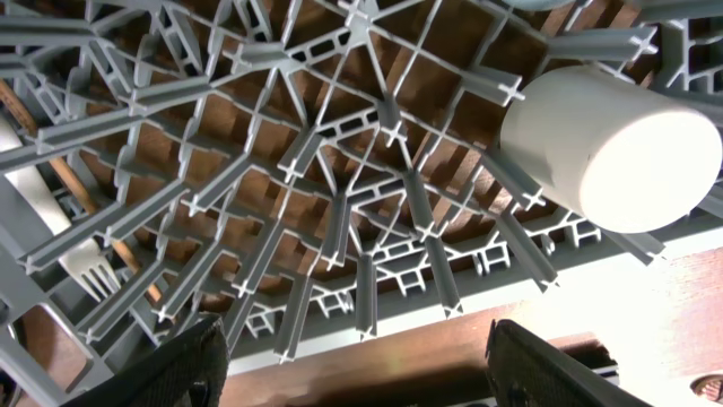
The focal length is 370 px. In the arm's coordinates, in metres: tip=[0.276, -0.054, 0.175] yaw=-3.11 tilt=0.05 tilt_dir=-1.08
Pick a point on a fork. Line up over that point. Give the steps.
Fork: at (79, 260)
Going straight down, the gripper lands at: (364, 165)
Error right in the image ~ -0.213 m
Error up in the image ~ -0.075 m
Image right, in the arm's axes = (cos(yaw), sin(yaw)) = (cos(-3.11), sin(-3.11)) = (-1.000, -0.032)
Image up, in the arm's axes = (-sin(yaw), cos(yaw)) = (0.032, -1.000)
Move = error right * image right + error up * image up = -0.213 * (-1.000, -0.032) + (-0.075) * (0.032, -1.000) = (0.211, 0.082) m
New position = tip + move = (0.276, -0.054) + (0.211, 0.082) = (0.487, 0.028) m
Distance to move = sqrt(0.211**2 + 0.082**2) = 0.226 m
Lined up before the move (within 0.02 m)? 0.226 >= 0.02, so no
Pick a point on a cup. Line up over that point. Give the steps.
Cup: at (610, 148)
Going straight down, the gripper lands at: (364, 165)
Error right in the image ~ 0.102 m
Error up in the image ~ 0.033 m
Image right, in the arm's axes = (cos(yaw), sin(yaw)) = (cos(-3.11), sin(-3.11)) = (-1.000, -0.032)
Image up, in the arm's axes = (-sin(yaw), cos(yaw)) = (0.032, -1.000)
Move = error right * image right + error up * image up = 0.102 * (-1.000, -0.032) + 0.033 * (0.032, -1.000) = (-0.101, -0.036) m
New position = tip + move = (0.276, -0.054) + (-0.101, -0.036) = (0.175, -0.090) m
Distance to move = sqrt((-0.101)**2 + (-0.036)**2) = 0.107 m
Lined up before the move (within 0.02 m)? 0.107 >= 0.02, so no
